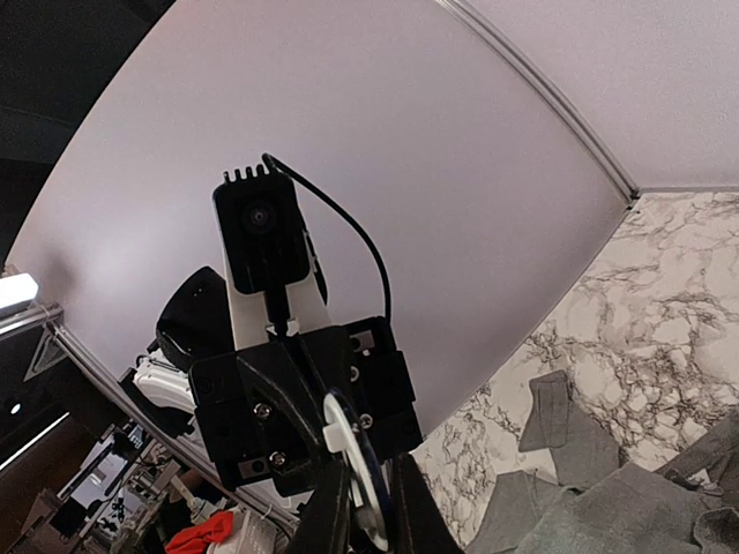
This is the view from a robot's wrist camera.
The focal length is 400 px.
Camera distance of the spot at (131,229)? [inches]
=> The camera is 27 in from the spot at (131,229).
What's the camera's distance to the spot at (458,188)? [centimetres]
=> I'd estimate 69 cm.
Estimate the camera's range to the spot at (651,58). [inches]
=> Roughly 15 in.
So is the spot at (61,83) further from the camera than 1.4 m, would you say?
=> yes
